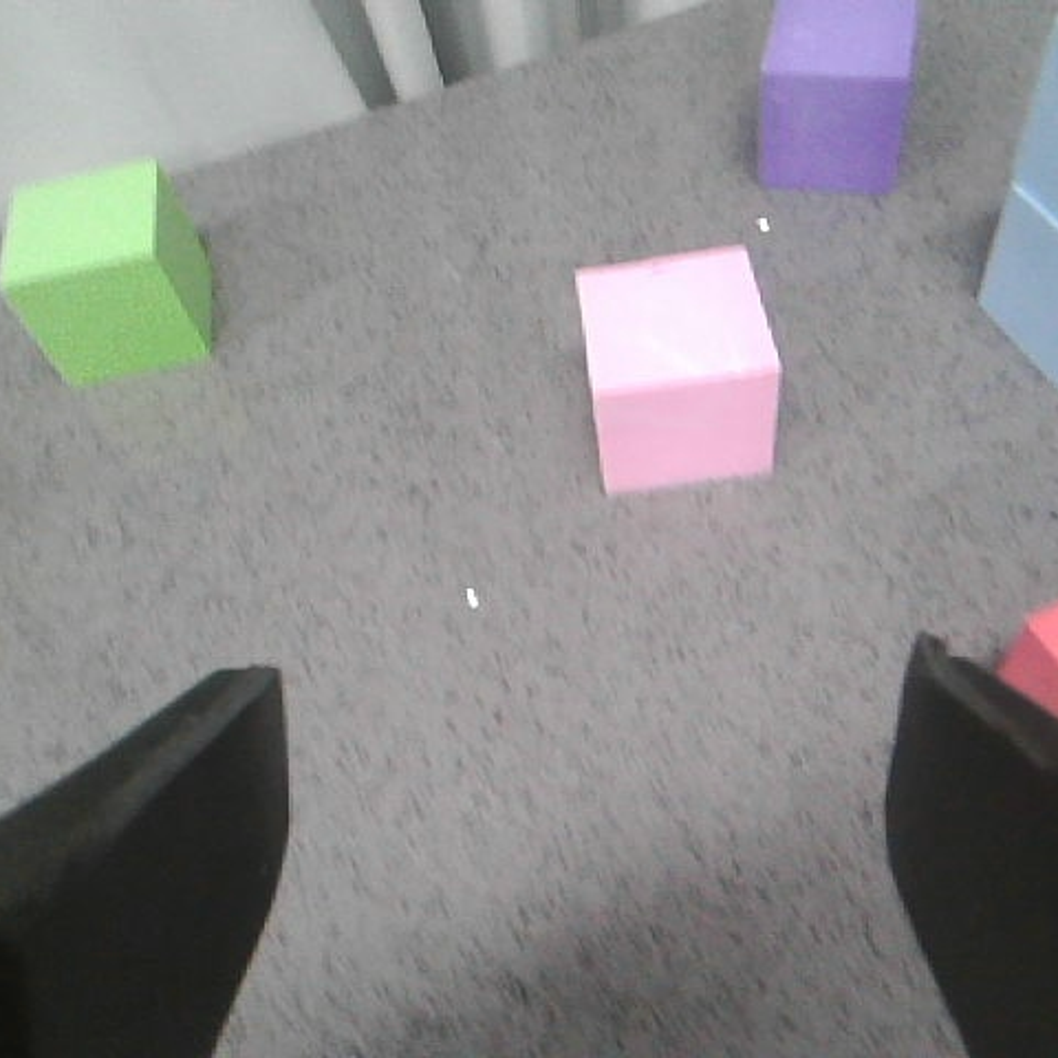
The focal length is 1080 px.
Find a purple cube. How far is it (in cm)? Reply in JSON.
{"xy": [838, 56], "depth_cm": 44.5}
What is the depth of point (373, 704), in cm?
35.8
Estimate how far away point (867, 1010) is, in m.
0.29
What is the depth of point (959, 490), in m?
0.38
